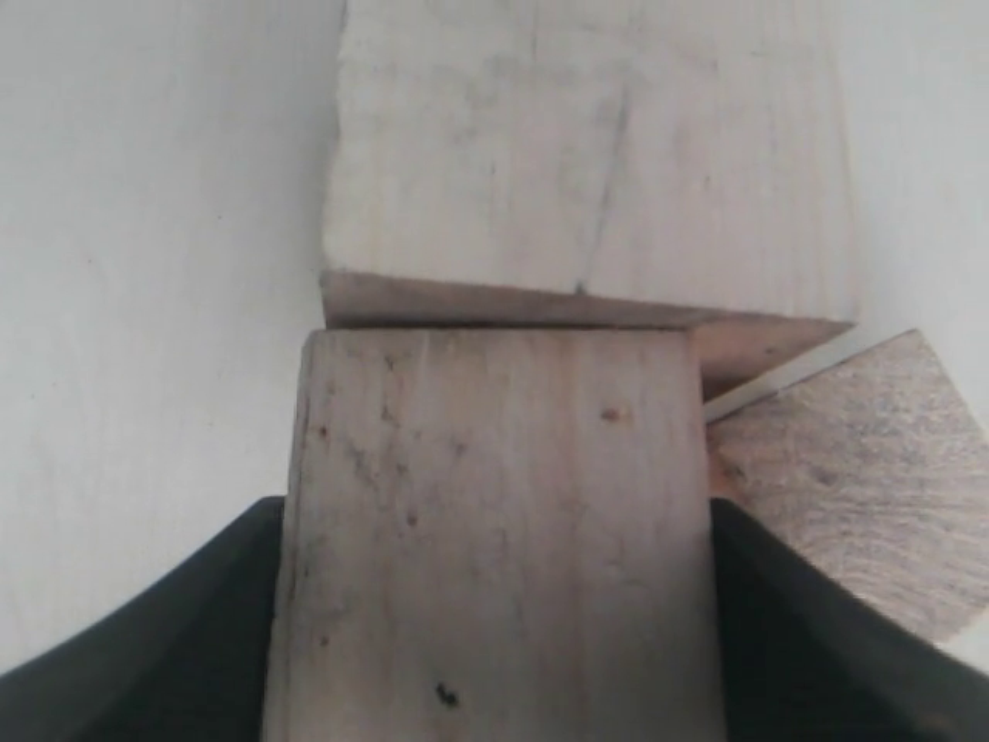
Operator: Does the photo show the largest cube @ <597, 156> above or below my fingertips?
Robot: above
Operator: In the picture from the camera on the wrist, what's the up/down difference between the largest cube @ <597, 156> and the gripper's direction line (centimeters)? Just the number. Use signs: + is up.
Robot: 6.0
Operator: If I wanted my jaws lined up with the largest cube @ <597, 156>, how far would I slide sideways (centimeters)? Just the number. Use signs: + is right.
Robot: 1.4
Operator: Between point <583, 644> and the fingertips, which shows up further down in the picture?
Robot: point <583, 644>
